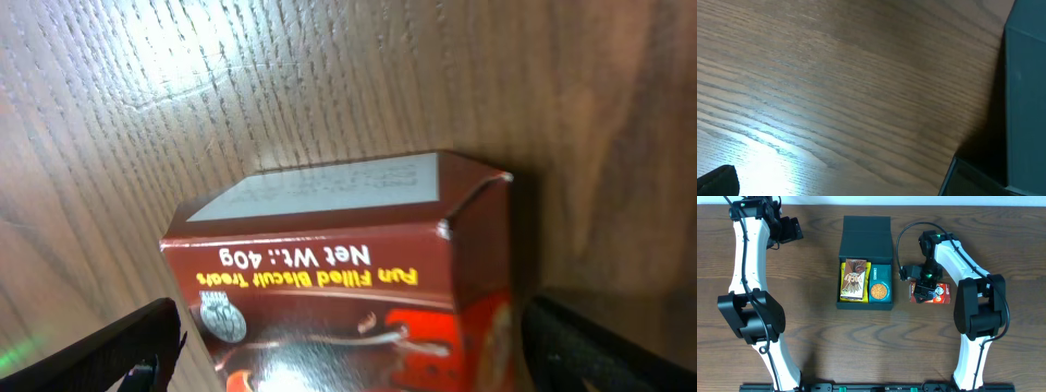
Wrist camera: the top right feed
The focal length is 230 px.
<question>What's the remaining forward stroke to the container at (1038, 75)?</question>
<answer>6.8 inches.</answer>
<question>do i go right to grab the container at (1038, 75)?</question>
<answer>Yes.</answer>
